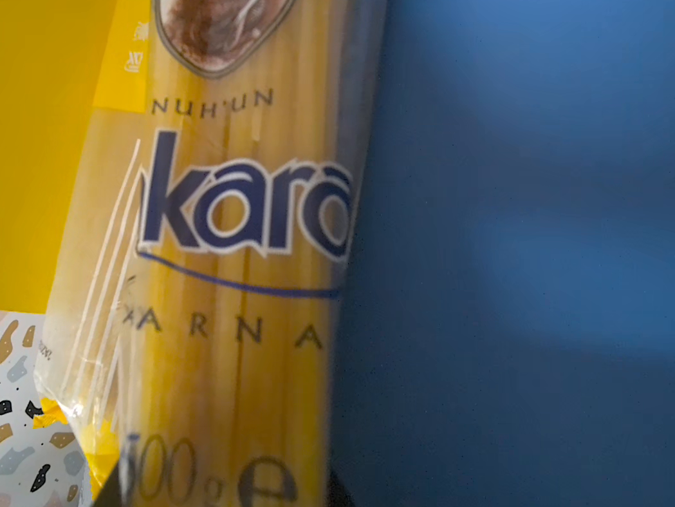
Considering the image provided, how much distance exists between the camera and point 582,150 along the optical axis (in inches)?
3.28

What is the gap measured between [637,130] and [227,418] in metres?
0.074

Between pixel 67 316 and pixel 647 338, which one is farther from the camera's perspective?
pixel 67 316

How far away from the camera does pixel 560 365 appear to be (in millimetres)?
85

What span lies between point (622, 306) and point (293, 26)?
0.066 metres

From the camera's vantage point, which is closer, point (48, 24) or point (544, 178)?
point (544, 178)

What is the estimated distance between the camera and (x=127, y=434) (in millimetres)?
67

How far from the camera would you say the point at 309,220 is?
70 millimetres

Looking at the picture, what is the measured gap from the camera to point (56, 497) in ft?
2.146

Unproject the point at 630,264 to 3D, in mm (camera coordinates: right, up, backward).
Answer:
(42, -1, -79)

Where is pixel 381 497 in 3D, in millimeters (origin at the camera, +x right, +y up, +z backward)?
(8, -49, -104)

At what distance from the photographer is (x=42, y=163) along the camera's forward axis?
175mm

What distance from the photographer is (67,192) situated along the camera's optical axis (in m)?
0.185

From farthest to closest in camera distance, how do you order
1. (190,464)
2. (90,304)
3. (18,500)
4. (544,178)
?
(18,500), (90,304), (544,178), (190,464)

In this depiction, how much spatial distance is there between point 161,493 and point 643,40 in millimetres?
98

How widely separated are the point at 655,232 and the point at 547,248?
14 millimetres

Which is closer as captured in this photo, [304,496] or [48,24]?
[304,496]

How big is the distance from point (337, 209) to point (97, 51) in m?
0.183

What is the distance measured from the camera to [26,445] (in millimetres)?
613

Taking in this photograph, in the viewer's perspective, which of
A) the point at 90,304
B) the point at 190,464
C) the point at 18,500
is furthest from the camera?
the point at 18,500

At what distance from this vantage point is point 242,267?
6.9 centimetres

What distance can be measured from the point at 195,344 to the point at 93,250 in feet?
0.387

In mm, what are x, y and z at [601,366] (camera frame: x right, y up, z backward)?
(38, -16, -81)
